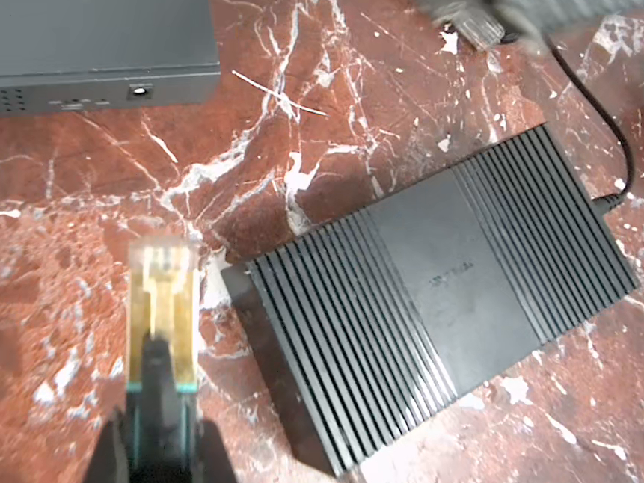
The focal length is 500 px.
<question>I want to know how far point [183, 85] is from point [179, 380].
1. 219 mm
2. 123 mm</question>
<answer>2. 123 mm</answer>
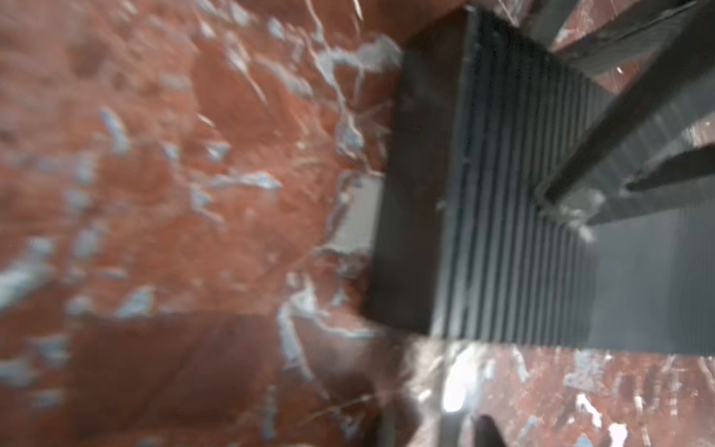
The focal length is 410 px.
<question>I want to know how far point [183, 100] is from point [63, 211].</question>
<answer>26 mm.</answer>
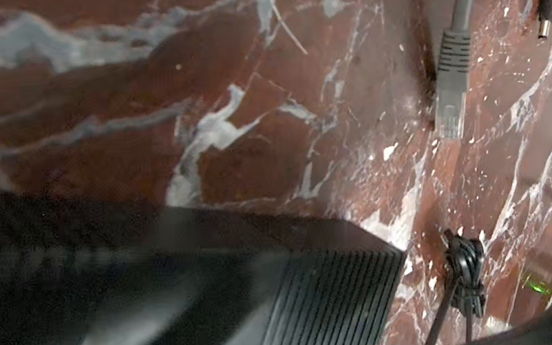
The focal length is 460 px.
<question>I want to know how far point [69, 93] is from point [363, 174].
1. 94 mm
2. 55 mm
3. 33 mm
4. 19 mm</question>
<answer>1. 94 mm</answer>
